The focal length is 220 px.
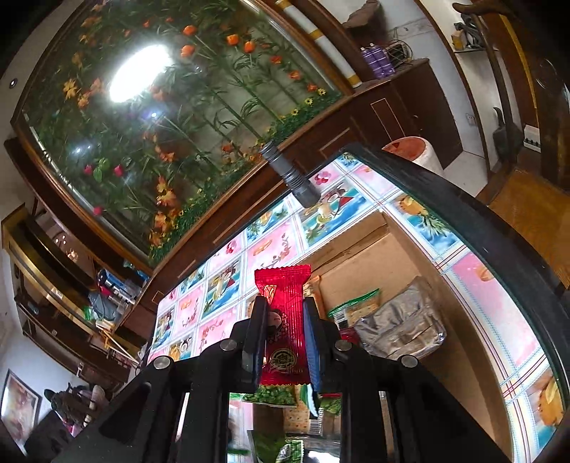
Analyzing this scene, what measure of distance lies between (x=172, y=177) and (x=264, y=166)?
56.7cm

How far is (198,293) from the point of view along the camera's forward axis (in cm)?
54.4

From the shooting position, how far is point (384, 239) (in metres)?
0.26

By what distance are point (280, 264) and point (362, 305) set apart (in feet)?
0.66

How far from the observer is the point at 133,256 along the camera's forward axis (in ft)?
4.39

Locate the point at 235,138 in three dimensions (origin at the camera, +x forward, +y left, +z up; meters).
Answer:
(1.147, 0.268, 0.631)

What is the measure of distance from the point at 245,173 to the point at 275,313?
3.978ft

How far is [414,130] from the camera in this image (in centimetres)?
99.1

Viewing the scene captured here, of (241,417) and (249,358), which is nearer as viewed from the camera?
(249,358)

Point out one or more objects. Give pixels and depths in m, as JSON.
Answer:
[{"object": "red foil packet", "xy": [281, 281], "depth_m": 0.128}, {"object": "silver pouch", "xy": [402, 327], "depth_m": 0.142}, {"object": "green packet", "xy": [356, 306], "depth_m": 0.205}, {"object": "box", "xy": [359, 257], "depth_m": 0.270}]

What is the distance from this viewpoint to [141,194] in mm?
1183

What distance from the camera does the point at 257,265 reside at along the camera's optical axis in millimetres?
435

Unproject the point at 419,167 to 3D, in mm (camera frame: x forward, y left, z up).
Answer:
(297, -231, 132)

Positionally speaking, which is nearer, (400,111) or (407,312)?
(407,312)

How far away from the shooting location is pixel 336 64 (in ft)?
3.13

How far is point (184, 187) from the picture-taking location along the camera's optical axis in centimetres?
122.4

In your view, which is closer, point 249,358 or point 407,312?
point 249,358

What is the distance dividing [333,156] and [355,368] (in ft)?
1.74
